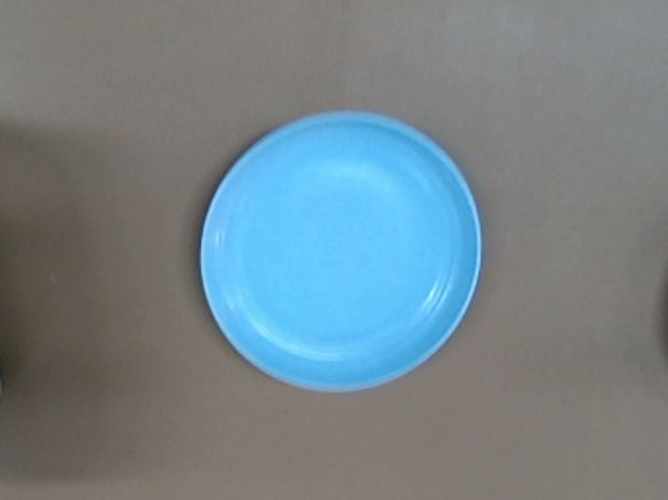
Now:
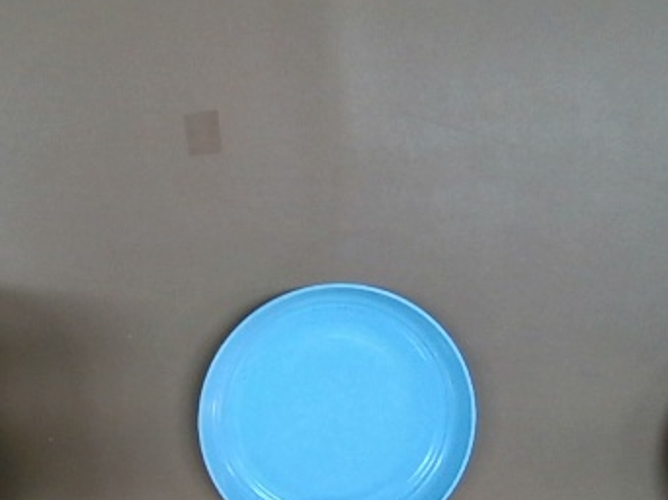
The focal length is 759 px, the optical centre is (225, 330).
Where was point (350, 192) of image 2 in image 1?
[360, 16]
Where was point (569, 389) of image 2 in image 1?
[577, 228]
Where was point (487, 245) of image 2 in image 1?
[502, 74]
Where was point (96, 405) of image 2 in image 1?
[97, 243]
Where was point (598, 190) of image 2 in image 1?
[624, 14]
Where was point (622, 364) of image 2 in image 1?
[633, 202]
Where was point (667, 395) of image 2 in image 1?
out of view
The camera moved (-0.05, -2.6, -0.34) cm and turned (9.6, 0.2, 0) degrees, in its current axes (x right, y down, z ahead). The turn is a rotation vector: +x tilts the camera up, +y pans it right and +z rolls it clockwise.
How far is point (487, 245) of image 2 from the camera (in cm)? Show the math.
Match in image 1: (502, 74)
Lens distortion: small
Without the rotation = (502, 74) rotated by (-9.6, -0.2, 0) degrees = (488, 209)
Parallax in y = 209 − 245 = -36 px
Pixels from centre = 209 − 330 = -121 px
Depth = (focal length × move down − pixels from centre × move ahead) ÷ parallax = (759 × (-2.6) − (-121) × (-0.34)) ÷ (-36) = (-1973.4 − 41.14) ÷ (-36) = -2014.54 ÷ (-36) = 56.0 cm
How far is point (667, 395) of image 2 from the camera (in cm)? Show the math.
Match in image 1: out of view, so can't triangulate
Estimated depth ≈ 56.5 cm
